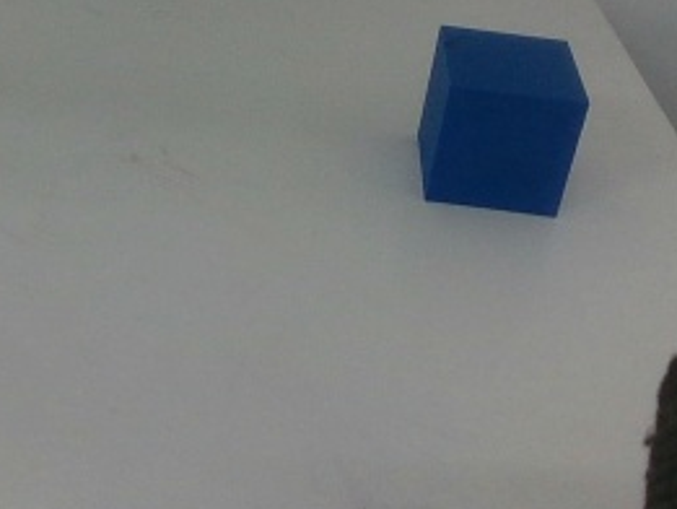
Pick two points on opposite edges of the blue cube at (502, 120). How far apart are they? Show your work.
Physical size ≈ 7.0 cm
Opposite edges: (492, 210), (513, 34)
Apparent size = √((513 − 492)² + (210 − 34)²) = 177 px
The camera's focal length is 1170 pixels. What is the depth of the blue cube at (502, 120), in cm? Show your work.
Distance = focal length × physical size / apparent size = 1170 × 7.0 / 177 = 46.3 cm
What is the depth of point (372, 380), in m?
0.364
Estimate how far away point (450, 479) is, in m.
0.334
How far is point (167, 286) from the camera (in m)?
0.390
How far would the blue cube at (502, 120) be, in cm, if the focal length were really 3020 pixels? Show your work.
Distance = focal length × physical size / apparent size = 3020 × 7.0 / 177 = 119.4 cm
